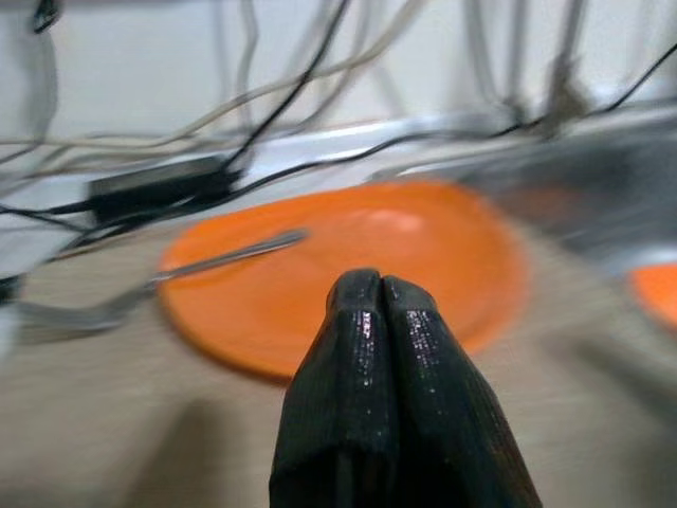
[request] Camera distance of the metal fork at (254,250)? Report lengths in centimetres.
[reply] ~30.9 centimeters
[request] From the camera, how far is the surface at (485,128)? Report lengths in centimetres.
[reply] ~54.8 centimeters
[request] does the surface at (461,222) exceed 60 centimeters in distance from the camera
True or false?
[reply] False
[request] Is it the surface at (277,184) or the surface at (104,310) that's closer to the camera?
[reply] The surface at (104,310)
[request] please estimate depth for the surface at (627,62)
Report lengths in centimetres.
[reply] ~60.4 centimeters
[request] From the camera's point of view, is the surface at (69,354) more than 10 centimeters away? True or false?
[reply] True
